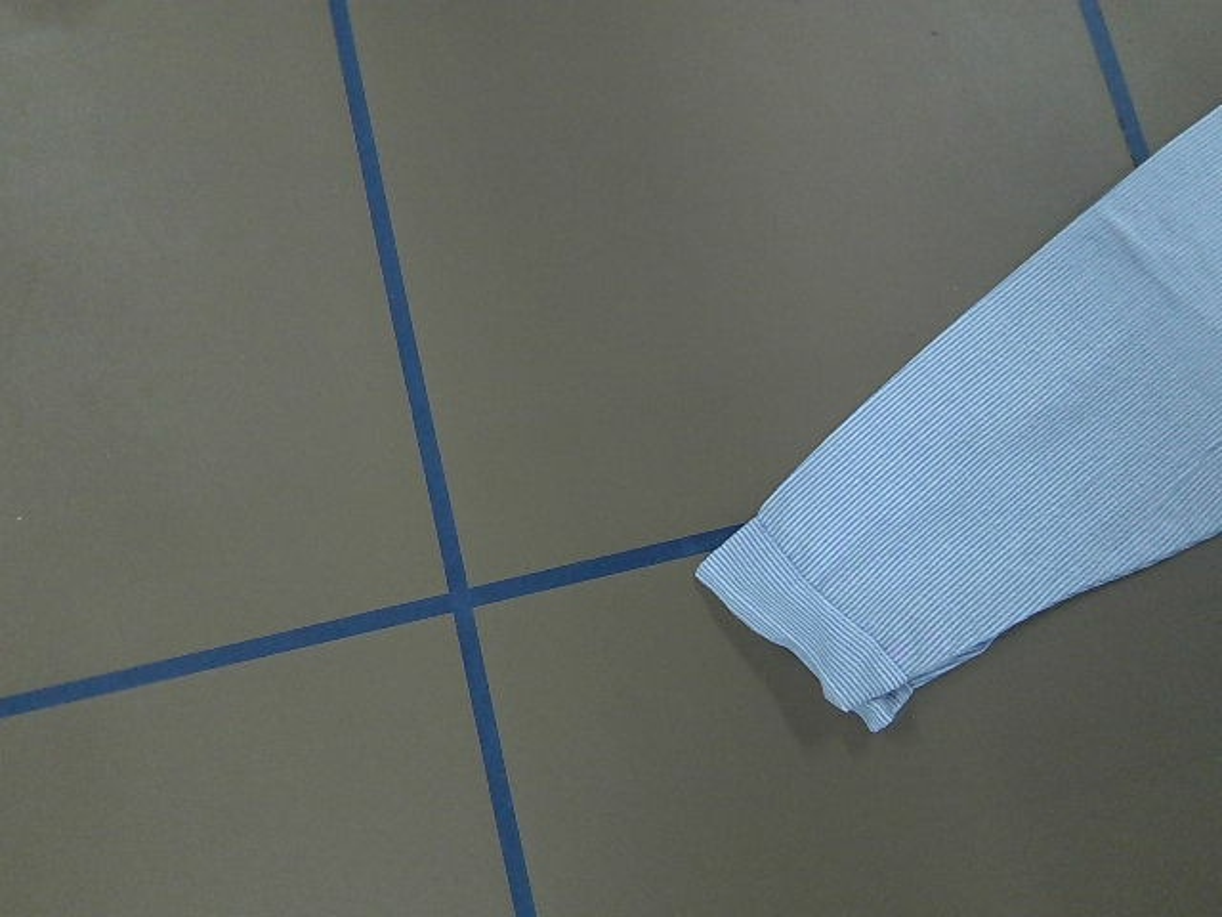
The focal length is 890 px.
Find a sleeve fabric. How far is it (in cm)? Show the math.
Position in the image: (1033, 463)
Opposite edges: (947, 328), (1148, 564)
Apparent size = √((1148 − 947)² + (564 − 328)²) = 310 px
True size ≈ 15.1 cm
Depth = focal length × true size ÷ apparent size = 890 × 15.1 ÷ 310 = 43.4 cm
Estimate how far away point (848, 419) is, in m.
0.448
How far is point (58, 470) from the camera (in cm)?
46.2
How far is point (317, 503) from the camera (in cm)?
45.6
